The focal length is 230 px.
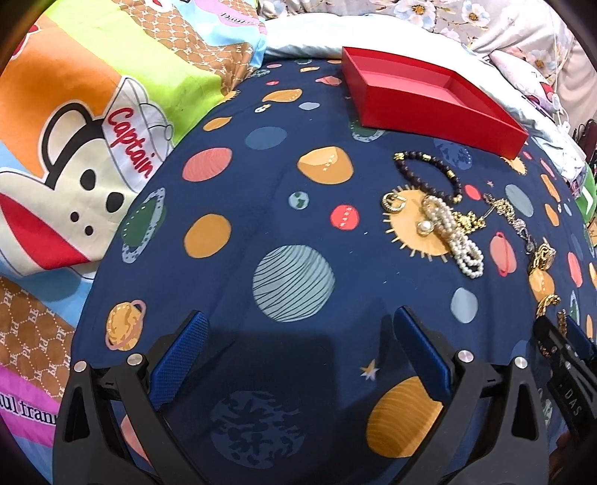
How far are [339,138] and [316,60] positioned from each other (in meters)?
0.331

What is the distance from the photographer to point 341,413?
94 mm

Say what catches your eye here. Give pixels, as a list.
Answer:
- cartoon-monkey quilt [75,149]
- pearl strand [455,231]

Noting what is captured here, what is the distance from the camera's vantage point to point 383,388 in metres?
0.099

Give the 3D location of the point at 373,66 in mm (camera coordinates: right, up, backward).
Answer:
(141, 331, -321)

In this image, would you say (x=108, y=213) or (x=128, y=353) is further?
(x=108, y=213)

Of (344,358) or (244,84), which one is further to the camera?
(244,84)

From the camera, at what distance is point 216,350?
11.2 cm

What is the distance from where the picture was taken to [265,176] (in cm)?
17.7

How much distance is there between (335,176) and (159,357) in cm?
16.6

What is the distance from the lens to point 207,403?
0.096 meters

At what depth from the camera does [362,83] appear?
185 millimetres

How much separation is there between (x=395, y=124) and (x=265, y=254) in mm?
191

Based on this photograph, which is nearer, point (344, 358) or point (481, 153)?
point (344, 358)

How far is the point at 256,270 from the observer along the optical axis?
0.447 ft

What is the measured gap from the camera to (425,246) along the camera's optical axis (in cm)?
14.3

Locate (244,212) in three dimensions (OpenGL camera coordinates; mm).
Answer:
(-38, 22, -160)

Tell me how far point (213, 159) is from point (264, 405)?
19.9 cm
